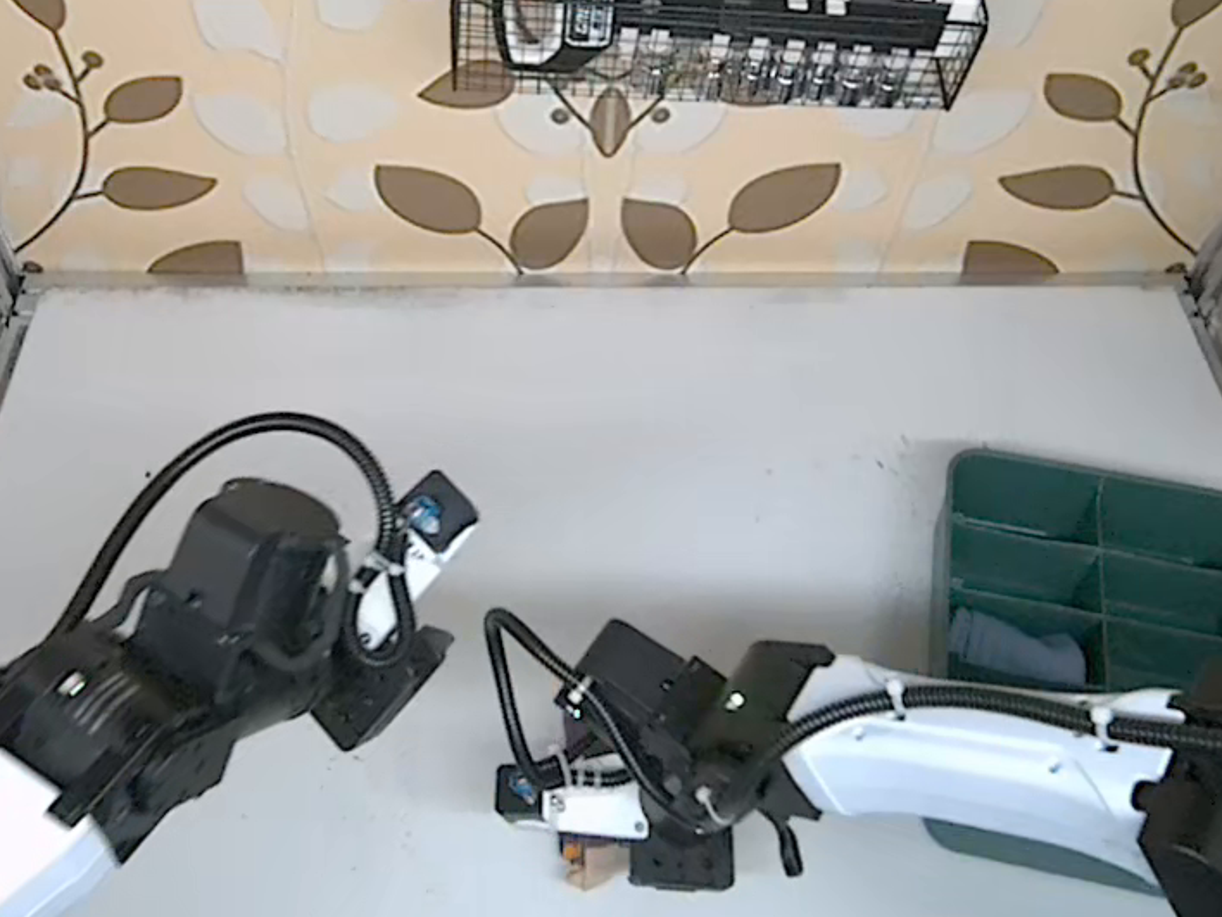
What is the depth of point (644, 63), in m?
0.88
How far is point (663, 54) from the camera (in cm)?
87.5
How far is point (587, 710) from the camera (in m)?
0.69
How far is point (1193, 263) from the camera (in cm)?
124.3
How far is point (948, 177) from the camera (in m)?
1.17
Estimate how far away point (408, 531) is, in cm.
62.8
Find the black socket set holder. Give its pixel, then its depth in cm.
(748, 16), 84.3 cm
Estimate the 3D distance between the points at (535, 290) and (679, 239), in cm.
14.8
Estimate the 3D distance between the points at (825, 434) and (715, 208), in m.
0.24
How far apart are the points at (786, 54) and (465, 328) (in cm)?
44.3
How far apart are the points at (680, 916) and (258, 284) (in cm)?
72.6
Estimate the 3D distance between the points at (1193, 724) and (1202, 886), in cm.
7.1
